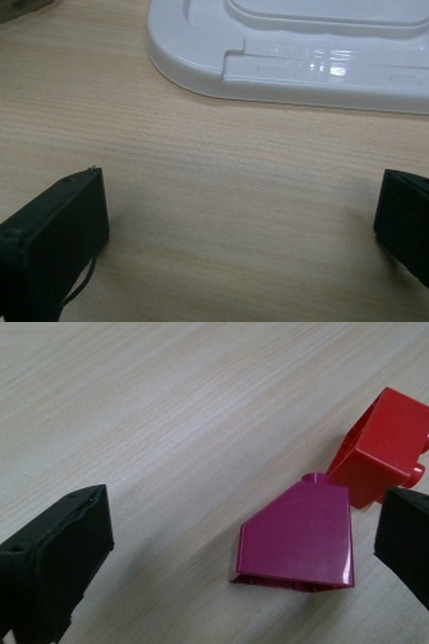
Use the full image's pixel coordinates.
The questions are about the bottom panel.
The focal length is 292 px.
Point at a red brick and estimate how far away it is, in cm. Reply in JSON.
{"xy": [383, 448], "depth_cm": 9.3}
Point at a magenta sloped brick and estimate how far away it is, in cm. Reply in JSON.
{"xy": [298, 536], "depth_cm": 8.3}
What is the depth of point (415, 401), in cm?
10.1
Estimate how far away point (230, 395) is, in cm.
13.9
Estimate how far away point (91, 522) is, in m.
0.076
